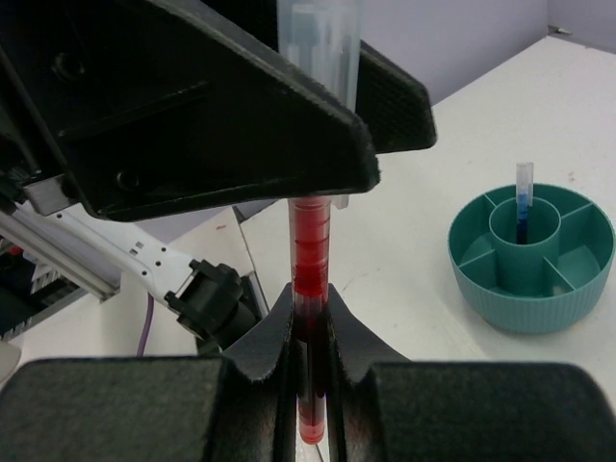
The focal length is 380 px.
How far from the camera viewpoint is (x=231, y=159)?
0.077 metres

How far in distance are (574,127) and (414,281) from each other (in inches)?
13.57

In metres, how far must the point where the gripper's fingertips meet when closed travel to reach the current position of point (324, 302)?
0.040

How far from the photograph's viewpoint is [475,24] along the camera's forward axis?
0.709 metres

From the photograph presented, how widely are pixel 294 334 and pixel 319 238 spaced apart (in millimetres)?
24

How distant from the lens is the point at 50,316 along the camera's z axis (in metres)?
0.785

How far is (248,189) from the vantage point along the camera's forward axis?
0.259ft

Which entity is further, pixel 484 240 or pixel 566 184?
pixel 566 184

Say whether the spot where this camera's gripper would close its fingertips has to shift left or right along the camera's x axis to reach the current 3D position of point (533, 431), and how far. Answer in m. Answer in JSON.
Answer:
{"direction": "right", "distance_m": 0.019}

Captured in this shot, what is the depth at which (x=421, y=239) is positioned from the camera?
54.4 cm

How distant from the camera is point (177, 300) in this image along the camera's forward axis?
436 mm

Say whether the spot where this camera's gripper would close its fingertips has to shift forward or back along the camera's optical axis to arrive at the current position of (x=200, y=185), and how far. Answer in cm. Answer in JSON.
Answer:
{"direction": "back", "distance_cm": 6.1}

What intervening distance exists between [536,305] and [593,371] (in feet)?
0.336

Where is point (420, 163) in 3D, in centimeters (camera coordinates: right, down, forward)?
(17.8, -12.5, 64.3)

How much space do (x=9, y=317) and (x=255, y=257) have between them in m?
0.796

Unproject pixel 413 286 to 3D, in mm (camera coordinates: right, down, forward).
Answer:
(130, 66, 502)

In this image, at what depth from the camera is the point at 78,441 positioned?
0.030m

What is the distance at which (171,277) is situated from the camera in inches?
17.44

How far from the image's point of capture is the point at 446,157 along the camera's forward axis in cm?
62.7

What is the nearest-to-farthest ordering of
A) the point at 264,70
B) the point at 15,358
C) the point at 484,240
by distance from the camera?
the point at 264,70, the point at 484,240, the point at 15,358

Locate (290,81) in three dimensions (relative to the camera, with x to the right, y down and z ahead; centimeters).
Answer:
(-0.4, -2.6, 6.3)

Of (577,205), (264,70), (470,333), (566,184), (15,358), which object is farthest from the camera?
(15,358)

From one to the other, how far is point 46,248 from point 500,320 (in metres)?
0.715

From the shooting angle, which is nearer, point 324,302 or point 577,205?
point 324,302

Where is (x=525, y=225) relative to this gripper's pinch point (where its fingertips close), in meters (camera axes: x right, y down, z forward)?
(0.214, -0.029, 0.232)

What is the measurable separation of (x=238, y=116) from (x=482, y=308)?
0.385 meters

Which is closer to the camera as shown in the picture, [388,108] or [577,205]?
[388,108]
